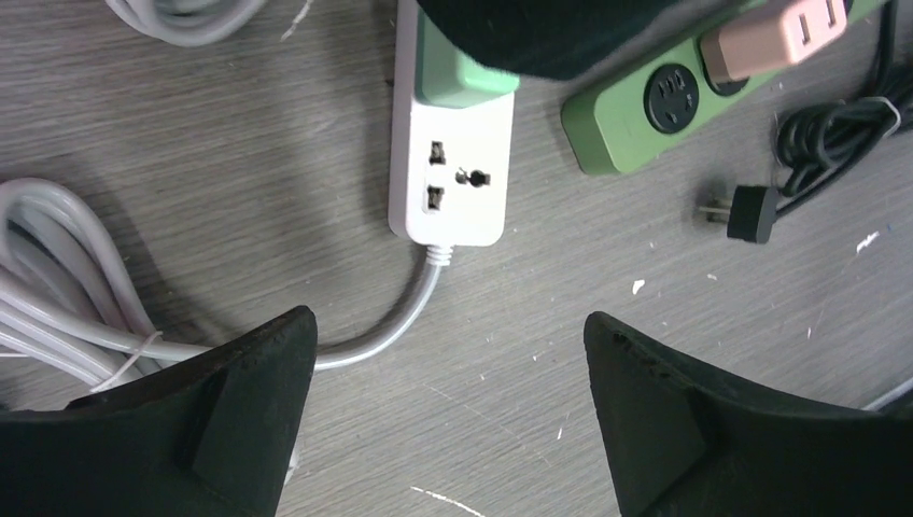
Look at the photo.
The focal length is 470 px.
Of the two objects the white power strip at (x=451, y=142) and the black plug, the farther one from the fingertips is the black plug.
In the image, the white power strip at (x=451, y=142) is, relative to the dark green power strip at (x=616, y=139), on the left.
